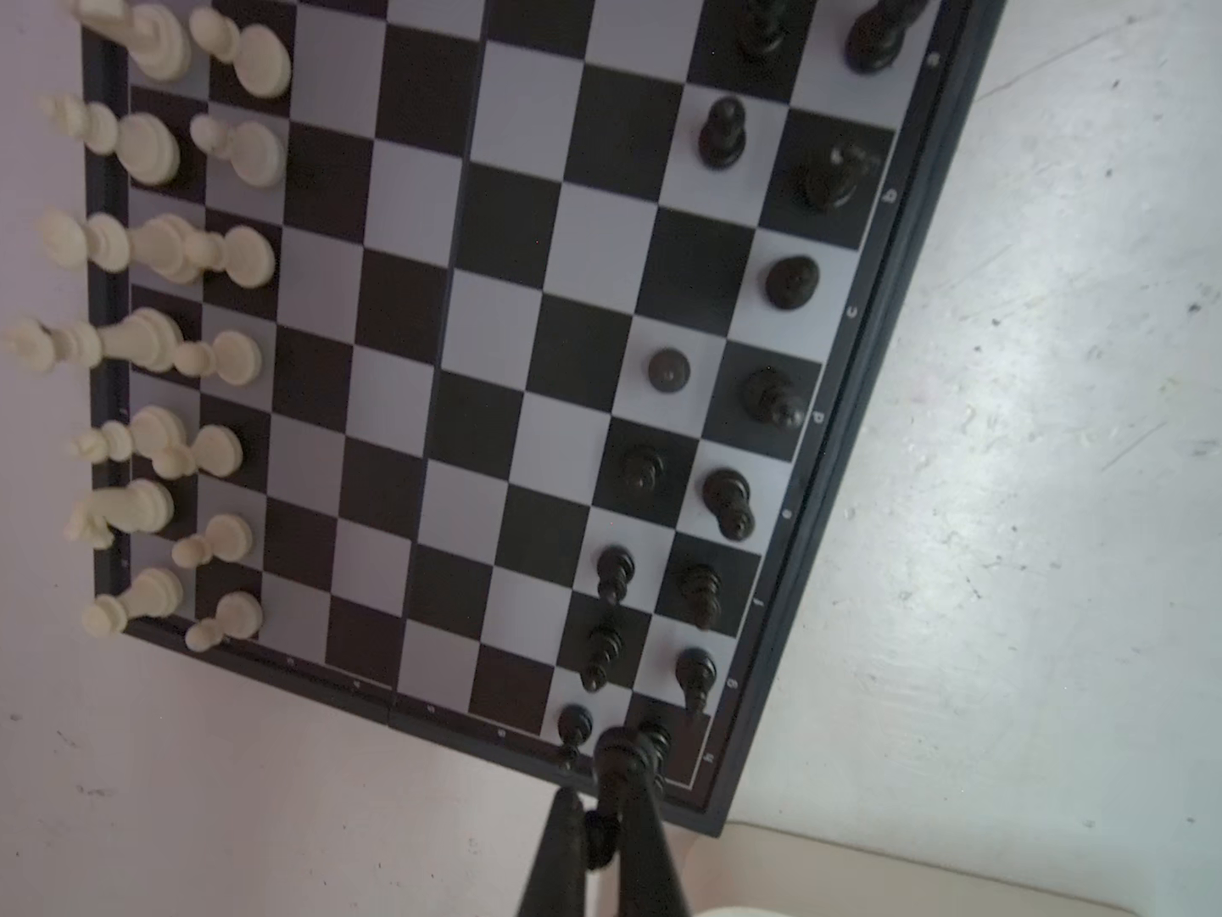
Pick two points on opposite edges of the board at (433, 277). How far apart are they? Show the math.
Real size ~ 24.9 cm
Opposite edges: (88, 161), (859, 421)
Size in the image = sqrt((859 - 88)**2 + (421 - 161)**2) = 814 px
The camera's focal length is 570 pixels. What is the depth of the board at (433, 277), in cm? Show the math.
Depth = focal length * real size / size in the image = 570 * 24.9 / 814 = 17.4 cm
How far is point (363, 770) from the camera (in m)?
0.246
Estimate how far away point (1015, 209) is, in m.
0.159
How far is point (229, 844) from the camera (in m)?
0.272
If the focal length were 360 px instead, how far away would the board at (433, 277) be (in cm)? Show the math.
Depth = focal length * real size / size in the image = 360 * 24.9 / 814 = 11.0 cm
